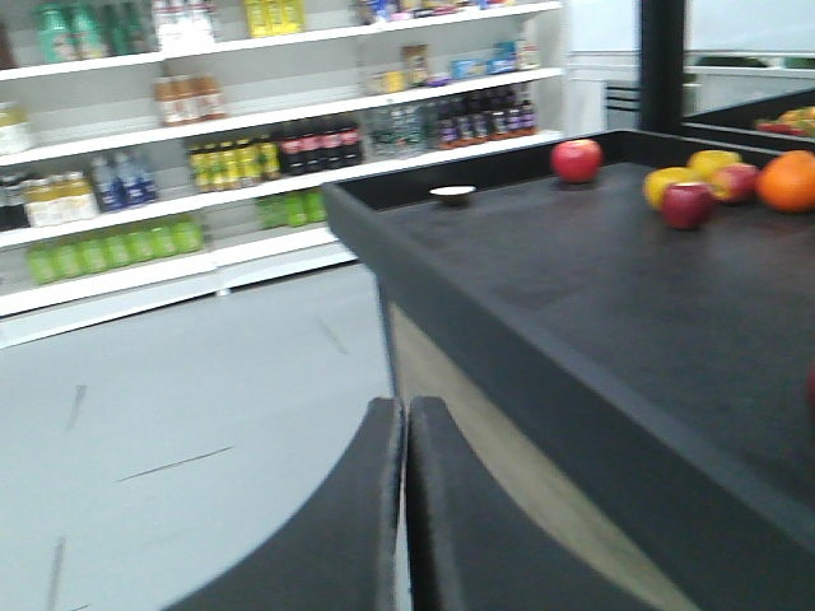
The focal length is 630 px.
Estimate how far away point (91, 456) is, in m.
1.82
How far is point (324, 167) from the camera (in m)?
3.05
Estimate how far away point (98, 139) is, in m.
2.65
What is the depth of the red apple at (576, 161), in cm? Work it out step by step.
Physical span ≈ 9.9 cm
Endpoints: (552, 161), (601, 161)
Apparent span = 601 - 552 = 49 px
Distance = focal length × physical span / apparent span = 630 × 9.9 / 49 = 127.3 cm
